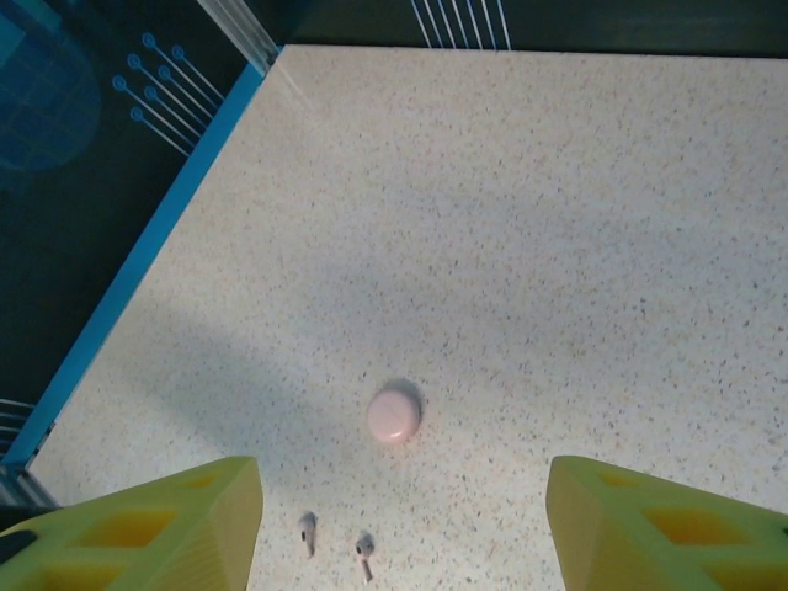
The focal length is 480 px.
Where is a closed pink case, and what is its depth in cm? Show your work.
Position in the image: (394, 414)
Edge pixels: (367, 416), (420, 416)
Apparent span = 420 - 367 = 53 px
Real span: about 4.8 cm
Distance = focal length * real span / apparent span = 480 * 4.8 / 53 = 43.5 cm
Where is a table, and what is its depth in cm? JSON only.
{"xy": [555, 246], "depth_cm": 44.2}
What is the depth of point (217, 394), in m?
0.538
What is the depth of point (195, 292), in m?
0.615
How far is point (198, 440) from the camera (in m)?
0.524
